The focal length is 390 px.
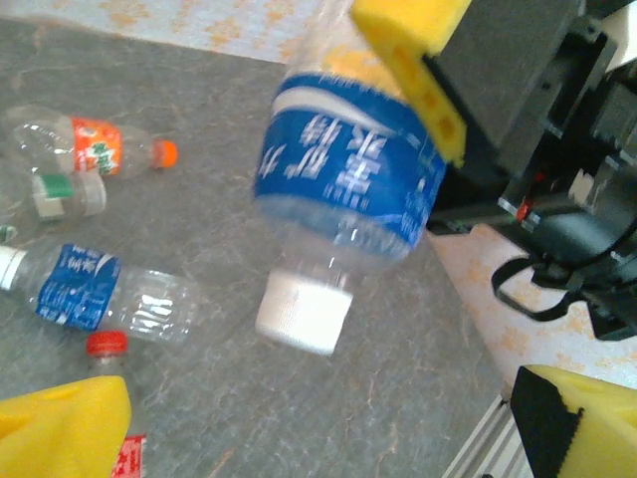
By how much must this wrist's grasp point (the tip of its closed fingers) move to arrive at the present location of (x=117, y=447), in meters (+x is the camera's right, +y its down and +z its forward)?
(-0.047, 0.014, -0.002)

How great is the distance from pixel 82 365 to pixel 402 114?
0.337 meters

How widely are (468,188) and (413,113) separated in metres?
0.043

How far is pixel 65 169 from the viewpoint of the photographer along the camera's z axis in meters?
0.351

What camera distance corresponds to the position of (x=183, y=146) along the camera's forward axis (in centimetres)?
49.2

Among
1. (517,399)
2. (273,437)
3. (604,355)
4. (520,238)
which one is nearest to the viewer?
(517,399)

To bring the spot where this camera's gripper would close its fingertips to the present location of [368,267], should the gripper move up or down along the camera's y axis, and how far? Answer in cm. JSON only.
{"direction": "up", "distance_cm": 2.5}

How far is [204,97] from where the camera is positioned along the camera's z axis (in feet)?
1.811

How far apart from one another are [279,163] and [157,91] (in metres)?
0.454

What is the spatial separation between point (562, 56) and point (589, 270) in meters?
0.084

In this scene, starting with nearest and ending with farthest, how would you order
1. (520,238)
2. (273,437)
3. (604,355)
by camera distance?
(520,238), (273,437), (604,355)

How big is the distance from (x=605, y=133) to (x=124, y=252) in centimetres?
39.4

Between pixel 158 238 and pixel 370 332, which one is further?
pixel 370 332

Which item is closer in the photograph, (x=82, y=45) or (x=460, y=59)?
(x=460, y=59)

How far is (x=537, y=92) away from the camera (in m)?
0.126

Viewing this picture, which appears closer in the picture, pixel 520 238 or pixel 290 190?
pixel 290 190

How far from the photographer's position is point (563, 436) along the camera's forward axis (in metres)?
0.074

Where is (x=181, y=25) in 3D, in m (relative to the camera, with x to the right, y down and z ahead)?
(-0.183, -0.297, 0.537)

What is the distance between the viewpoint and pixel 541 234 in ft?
0.506

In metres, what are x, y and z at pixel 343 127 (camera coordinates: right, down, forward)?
(0.010, -0.036, 0.124)

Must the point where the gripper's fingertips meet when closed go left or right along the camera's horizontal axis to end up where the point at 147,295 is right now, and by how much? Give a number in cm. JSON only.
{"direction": "left", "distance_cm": 14.0}

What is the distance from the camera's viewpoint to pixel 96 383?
0.278ft

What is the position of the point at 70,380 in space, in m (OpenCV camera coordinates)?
(-0.201, 0.116, 0.319)

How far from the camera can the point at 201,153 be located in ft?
1.660

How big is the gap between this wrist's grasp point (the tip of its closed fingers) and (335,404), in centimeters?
41.2

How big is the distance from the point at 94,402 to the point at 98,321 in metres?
0.259

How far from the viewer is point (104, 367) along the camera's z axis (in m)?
0.308
